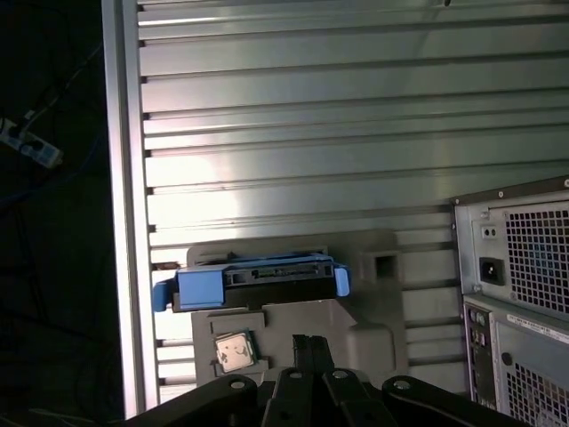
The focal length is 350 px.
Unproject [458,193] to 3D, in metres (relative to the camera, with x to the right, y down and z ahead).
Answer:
(0.187, -0.026, 0.375)

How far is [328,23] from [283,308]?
1.010 ft

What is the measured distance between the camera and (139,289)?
0.367 meters

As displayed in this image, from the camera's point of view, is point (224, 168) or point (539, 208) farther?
point (224, 168)

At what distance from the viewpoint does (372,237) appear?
1.210 ft

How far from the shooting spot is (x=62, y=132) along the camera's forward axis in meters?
1.179

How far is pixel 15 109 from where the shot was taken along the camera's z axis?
46.34 inches

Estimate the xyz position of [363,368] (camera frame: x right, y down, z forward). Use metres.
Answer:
(0.050, 0.096, 0.222)

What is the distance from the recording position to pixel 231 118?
374 millimetres

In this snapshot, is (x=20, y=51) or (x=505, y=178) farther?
(x=20, y=51)

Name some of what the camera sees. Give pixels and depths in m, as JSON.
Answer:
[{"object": "processor chip", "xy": [235, 350], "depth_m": 0.345}, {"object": "disk", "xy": [253, 281], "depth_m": 0.214}]

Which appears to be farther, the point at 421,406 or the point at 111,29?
the point at 111,29

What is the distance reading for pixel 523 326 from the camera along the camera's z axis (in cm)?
27.2

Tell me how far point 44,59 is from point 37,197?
0.477 metres

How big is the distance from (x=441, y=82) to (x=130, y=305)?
40.9 cm

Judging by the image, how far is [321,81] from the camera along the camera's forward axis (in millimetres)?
377

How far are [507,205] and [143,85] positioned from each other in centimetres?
37.5

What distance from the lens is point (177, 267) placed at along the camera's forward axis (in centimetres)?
36.9
